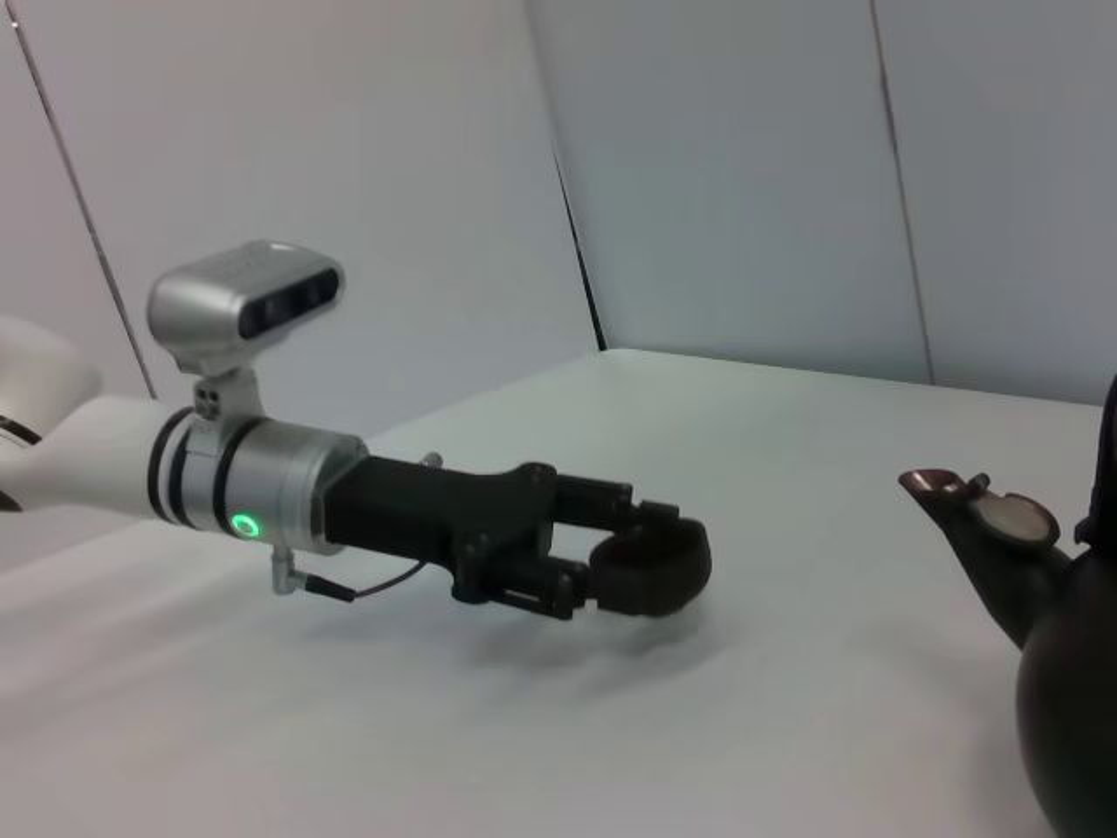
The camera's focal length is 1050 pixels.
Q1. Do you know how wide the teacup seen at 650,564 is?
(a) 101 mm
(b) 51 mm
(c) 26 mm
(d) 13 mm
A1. (b)

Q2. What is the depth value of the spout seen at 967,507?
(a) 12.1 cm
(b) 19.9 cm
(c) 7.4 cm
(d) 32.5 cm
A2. (d)

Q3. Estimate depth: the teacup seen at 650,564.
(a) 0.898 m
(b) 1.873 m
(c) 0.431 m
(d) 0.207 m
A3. (c)

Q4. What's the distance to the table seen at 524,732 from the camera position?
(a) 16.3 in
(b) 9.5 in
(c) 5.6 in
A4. (a)

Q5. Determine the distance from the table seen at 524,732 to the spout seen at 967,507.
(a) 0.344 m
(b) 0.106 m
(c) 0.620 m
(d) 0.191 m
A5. (d)

